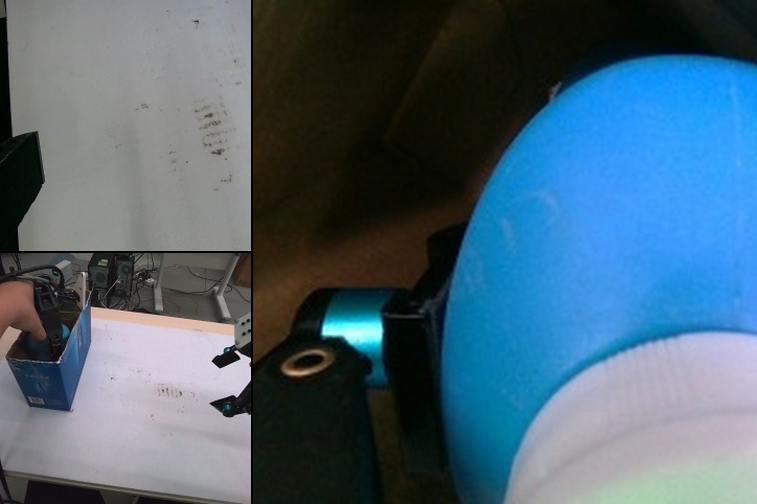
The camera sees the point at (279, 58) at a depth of 0.096 metres.
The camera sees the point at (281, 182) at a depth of 0.133 metres.
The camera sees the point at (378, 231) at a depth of 0.159 metres.
